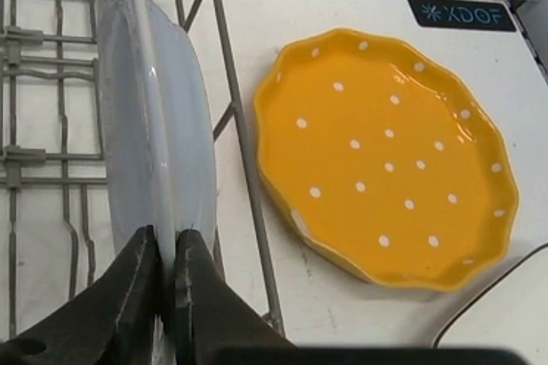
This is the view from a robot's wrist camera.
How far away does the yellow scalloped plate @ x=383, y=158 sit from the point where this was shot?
39.6cm
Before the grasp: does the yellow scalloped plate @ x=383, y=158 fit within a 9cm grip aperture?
nope
